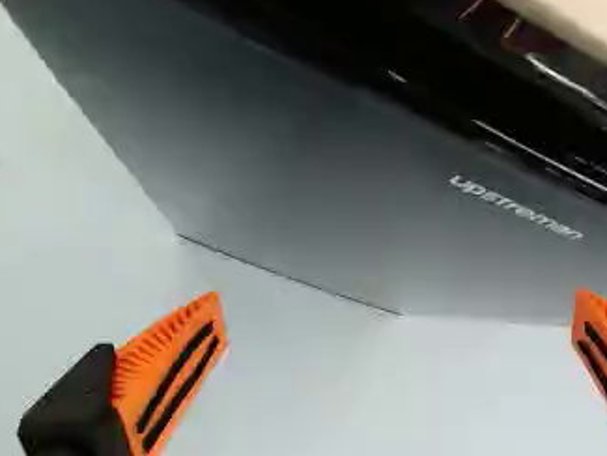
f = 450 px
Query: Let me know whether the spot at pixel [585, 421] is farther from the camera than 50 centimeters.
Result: Yep.
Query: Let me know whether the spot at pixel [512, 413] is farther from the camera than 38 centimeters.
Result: Yep.
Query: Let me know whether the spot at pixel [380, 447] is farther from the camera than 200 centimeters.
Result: Nope.
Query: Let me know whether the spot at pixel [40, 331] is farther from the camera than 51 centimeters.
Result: Yep.
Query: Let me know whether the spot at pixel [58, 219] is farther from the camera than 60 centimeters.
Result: Yep.
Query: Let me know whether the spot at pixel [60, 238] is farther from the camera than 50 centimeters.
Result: Yep.
